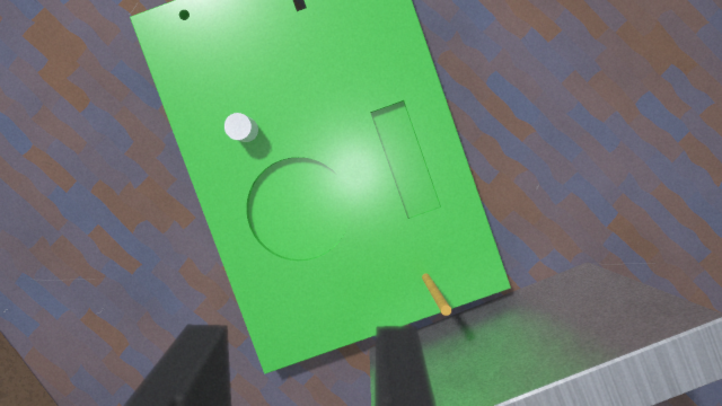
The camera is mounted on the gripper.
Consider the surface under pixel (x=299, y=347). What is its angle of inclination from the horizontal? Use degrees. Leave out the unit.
0
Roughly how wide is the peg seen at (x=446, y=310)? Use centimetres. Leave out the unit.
0.4
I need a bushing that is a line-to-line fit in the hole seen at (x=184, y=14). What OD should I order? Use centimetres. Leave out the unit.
0.5
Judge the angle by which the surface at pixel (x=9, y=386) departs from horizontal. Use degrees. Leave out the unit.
90
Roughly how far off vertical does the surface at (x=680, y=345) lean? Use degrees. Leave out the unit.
90
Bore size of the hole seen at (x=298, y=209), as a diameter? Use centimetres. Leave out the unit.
5.4
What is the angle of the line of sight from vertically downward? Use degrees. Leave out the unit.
3
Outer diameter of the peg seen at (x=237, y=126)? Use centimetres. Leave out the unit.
1.3
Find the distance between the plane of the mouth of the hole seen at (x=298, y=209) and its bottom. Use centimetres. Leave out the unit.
0.5
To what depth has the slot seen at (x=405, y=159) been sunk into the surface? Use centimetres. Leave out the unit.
0.4
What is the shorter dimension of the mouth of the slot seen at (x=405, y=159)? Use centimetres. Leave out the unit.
1.8
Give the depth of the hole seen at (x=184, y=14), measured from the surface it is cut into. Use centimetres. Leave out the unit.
0.9
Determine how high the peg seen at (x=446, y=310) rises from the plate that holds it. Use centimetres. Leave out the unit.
6.1
